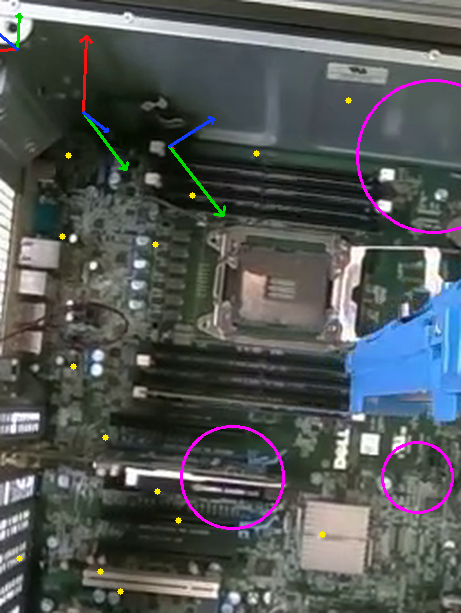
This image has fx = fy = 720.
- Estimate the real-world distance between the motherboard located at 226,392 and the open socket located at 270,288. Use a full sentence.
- The distance separating the motherboard located at 226,392 and the open socket located at 270,288 is roughly 0.075 m.
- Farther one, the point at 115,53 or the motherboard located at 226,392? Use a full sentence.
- Looking at the point at 115,53 and the motherboard located at 226,392, the one further back is the motherboard located at 226,392.
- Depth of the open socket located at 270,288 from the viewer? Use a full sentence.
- The distance between the camera and the open socket located at 270,288 comes out to 0.476 m.
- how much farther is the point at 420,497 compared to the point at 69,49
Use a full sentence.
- How much farther the point at 420,497 is than the point at 69,49 from the camera: 0.061 m.
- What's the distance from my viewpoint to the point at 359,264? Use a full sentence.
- The z-distance from the camera to the point at 359,264 is 0.472 m.
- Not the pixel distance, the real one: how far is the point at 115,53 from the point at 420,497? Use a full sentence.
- Taking depth into account, the point at 115,53 and the point at 420,497 are 0.318 m apart.
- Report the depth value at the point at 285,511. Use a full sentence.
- The camera sees the point at 285,511 at a depth of 0.455 m.
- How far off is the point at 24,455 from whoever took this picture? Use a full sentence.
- The point at 24,455 appears at a camera distance of 0.418 m.
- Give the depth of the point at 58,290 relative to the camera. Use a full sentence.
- The estimated depth of the point at 58,290 from the camera is 0.479 m.
